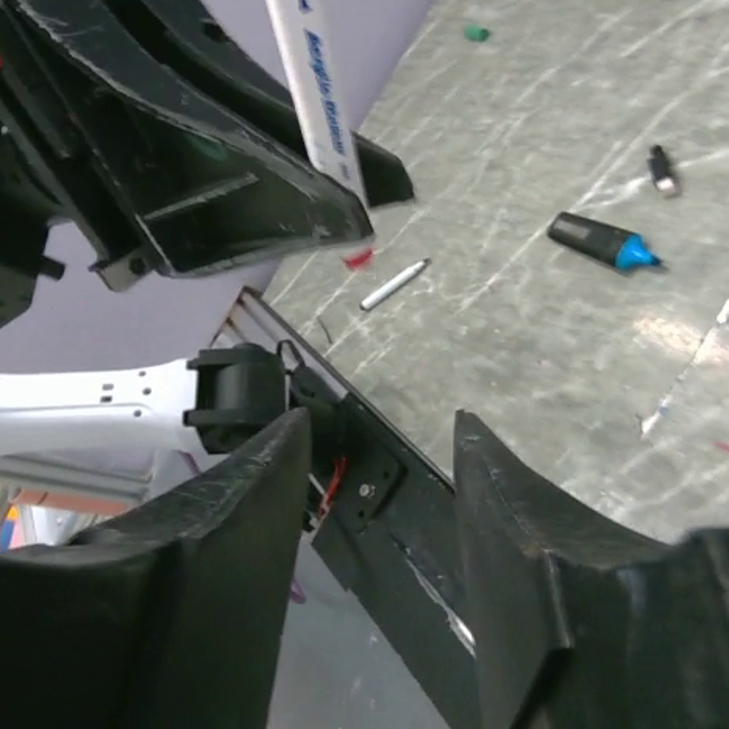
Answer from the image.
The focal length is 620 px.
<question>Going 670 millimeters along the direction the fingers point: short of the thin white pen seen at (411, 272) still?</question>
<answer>no</answer>
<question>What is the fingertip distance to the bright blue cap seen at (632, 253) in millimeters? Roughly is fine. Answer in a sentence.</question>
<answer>Distance is 328 millimeters.</answer>
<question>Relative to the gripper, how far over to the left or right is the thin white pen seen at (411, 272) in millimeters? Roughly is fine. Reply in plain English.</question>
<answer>Roughly 12 millimeters to the right for the thin white pen seen at (411, 272).</answer>
